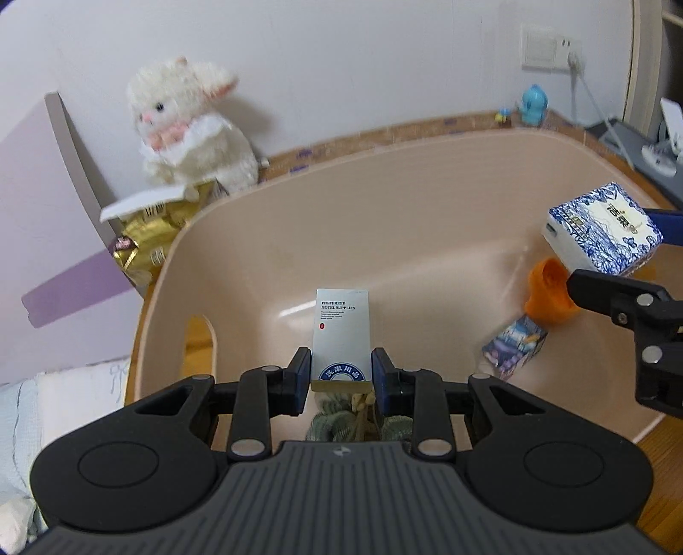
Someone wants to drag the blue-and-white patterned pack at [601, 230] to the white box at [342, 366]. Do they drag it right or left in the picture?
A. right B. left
B.
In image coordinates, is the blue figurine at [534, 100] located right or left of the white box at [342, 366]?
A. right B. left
A.
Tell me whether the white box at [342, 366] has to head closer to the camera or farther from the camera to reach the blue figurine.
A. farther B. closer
A.
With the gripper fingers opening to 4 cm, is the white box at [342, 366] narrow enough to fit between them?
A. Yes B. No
A.
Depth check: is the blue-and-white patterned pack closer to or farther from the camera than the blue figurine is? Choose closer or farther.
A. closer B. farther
A.
